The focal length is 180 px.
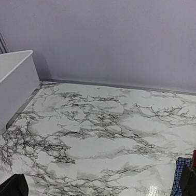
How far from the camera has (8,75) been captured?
22.16 inches

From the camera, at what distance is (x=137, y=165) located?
0.402 metres

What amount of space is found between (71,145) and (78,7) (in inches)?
16.83

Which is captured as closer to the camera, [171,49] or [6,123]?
[171,49]

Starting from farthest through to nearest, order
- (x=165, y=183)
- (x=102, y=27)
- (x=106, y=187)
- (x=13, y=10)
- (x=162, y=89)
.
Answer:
(x=13, y=10) > (x=162, y=89) > (x=102, y=27) > (x=106, y=187) > (x=165, y=183)

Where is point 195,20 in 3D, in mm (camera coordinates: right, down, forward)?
(263, -207, 403)

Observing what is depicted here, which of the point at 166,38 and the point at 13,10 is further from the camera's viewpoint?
the point at 13,10

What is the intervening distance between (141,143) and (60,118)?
0.939ft

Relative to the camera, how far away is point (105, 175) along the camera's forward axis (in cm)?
40.0

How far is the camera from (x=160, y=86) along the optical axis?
0.596 m

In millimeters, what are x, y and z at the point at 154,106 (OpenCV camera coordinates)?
(175, 25, 537)

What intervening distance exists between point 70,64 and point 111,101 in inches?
9.56

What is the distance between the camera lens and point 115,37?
21.49 inches

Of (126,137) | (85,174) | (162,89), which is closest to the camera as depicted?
(85,174)

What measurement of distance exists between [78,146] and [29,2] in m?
0.548

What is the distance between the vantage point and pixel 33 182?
1.368ft

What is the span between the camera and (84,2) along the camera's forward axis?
504mm

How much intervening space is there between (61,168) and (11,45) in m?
0.655

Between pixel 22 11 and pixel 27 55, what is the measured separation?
0.608ft

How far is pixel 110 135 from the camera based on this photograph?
48.7 centimetres

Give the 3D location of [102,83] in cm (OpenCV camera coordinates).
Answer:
(1.7, -5.8, 69.6)

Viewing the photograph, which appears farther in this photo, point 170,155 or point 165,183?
point 170,155

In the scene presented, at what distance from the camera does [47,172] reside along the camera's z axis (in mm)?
435
